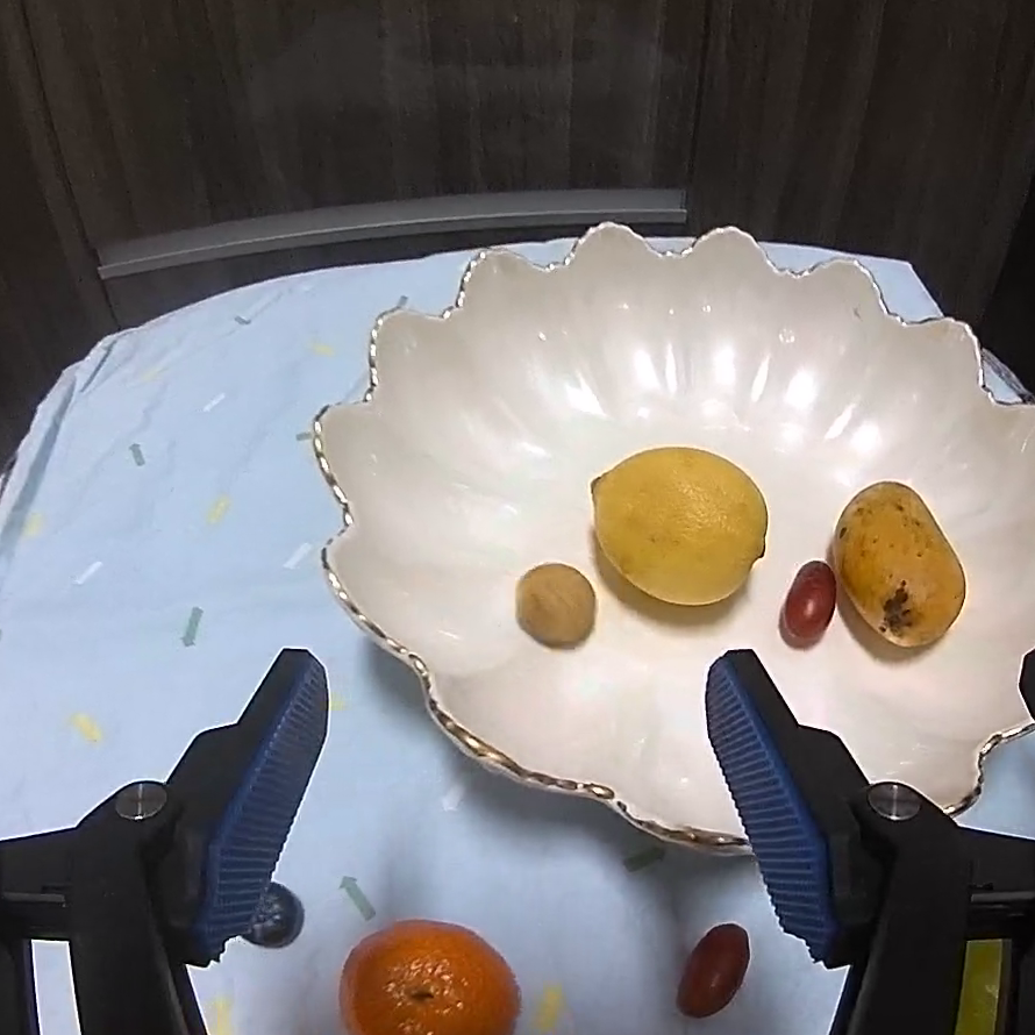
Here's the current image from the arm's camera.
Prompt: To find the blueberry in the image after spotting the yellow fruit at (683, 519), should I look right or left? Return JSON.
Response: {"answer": "left"}

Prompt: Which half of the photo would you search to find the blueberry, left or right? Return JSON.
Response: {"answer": "left"}

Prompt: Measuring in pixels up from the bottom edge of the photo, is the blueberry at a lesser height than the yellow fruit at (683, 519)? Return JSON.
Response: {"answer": "yes"}

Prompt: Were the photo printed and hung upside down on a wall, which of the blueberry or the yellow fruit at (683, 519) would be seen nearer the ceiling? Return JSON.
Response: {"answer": "the blueberry"}

